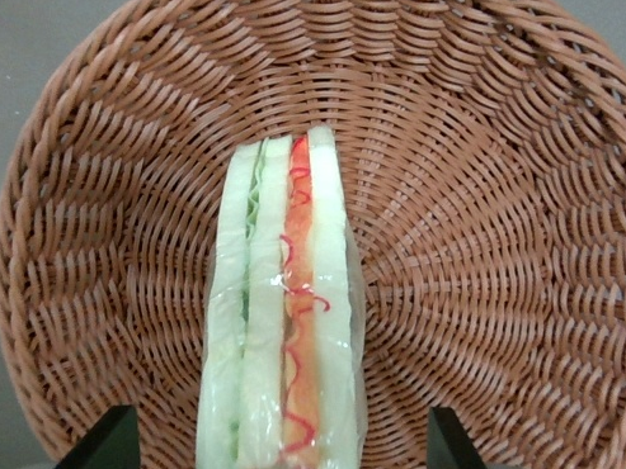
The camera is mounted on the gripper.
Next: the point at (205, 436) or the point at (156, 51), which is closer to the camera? the point at (205, 436)
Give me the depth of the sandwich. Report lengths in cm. around 16.5 cm
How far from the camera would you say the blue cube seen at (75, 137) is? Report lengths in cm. This image doesn't seem to have a blue cube in it.
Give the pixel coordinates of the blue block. I don't see any blue block in this image.
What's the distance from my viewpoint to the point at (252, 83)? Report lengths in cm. around 23.7 cm
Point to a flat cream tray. This photo doesn't show any flat cream tray.
